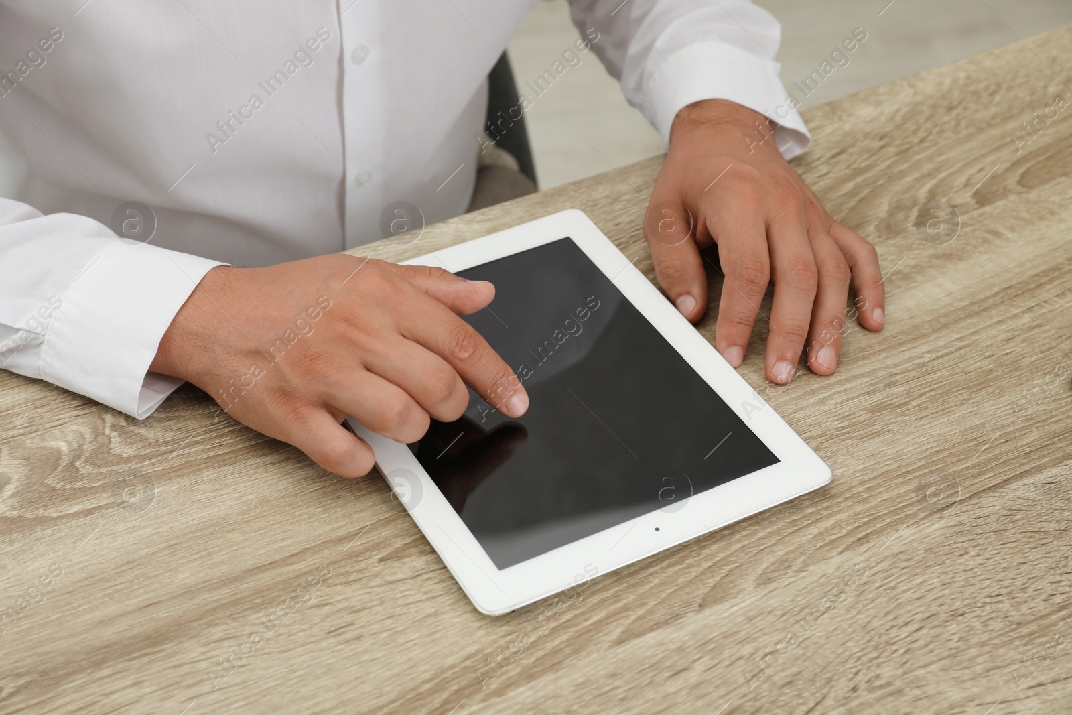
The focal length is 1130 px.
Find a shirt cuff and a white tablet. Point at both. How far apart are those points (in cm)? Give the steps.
Shirt cuff: at (120, 325), depth: about 56.2 cm
White tablet: at (587, 425), depth: about 56.0 cm
Offset in the image plane: about 23.7 cm
Depth offset = 56.2 - 56.0 = 0.2 cm
Distance = sqrt(offset in the image plane^2 + depth offset^2) = sqrt(23.7^2 + 0.2^2) = 23.7 cm
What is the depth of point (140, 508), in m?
0.530
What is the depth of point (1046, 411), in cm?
59.0
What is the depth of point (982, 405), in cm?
59.2
